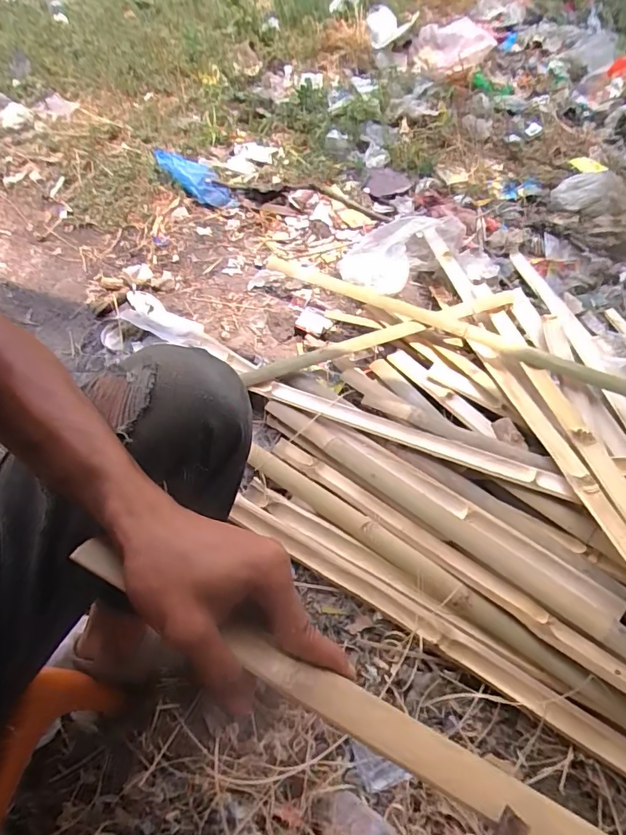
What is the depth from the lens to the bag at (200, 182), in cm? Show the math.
Opposite edges: (157, 148), (220, 207)
True size across the line of sight ≈ 23.5 cm
Apparent size = √((220 − 157)² + (207 − 148)²) = 86 px
Focal length ≈ 490 px
Distance from the camera = focal length × true size / apparent size = 490 × 23.5 / 86 = 133.9 cm
